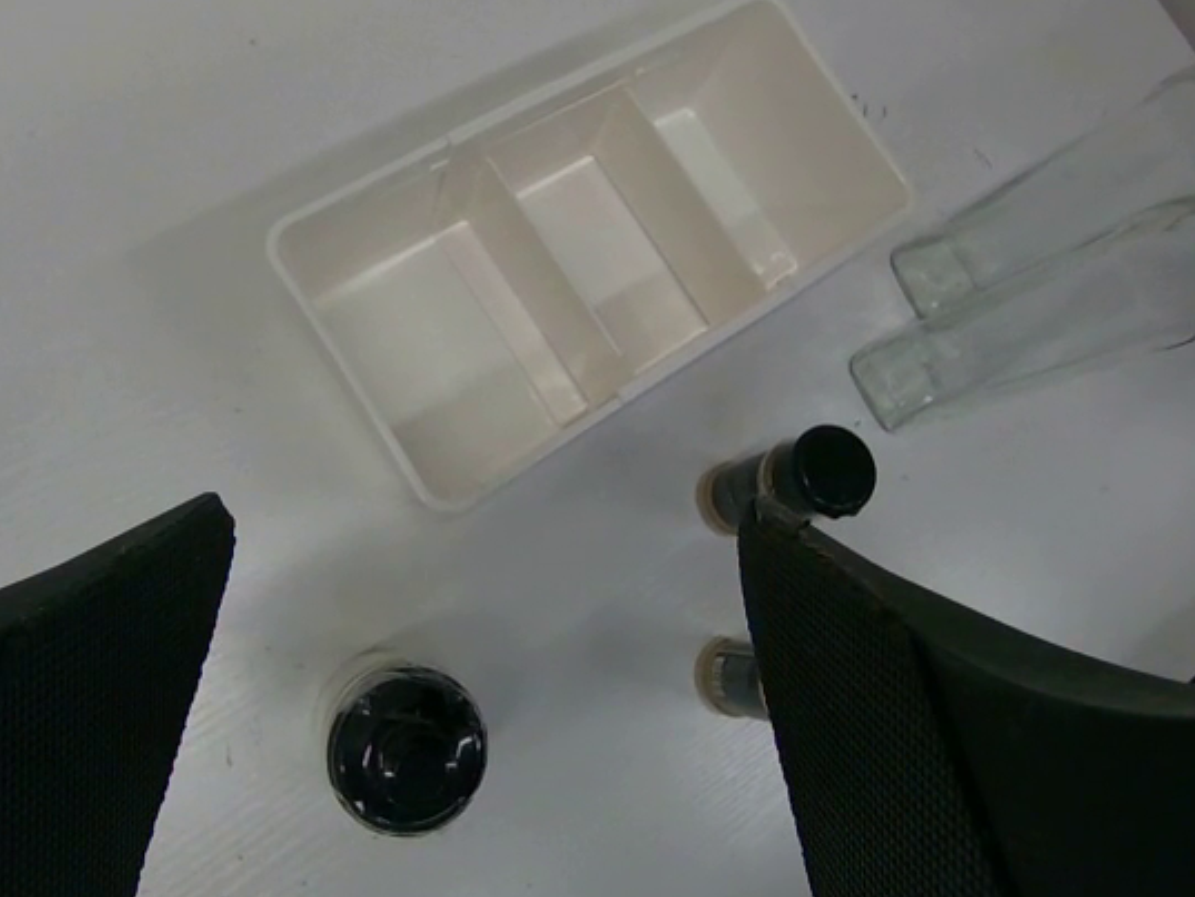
**Question:** Work out how far the black cap at (408, 746) is from the camera's viewpoint. Measure in centimeters. Use a full sentence.
**Answer:** The black cap at (408, 746) has a depth from the camera of 29.8 centimetres.

**Question:** Give me the range from the camera to the small dark black-capped jar at (813, 475). Measure in centimeters. Use a full sentence.
**Answer:** In this image, the depth of the small dark black-capped jar at (813, 475) is roughly 37.9 centimetres.

**Question:** How broad is the black cap at (408, 746)? Measure in centimeters. Use a full sentence.
**Answer:** Width-wise, the black cap at (408, 746) comes in at 5.6 centimetres.

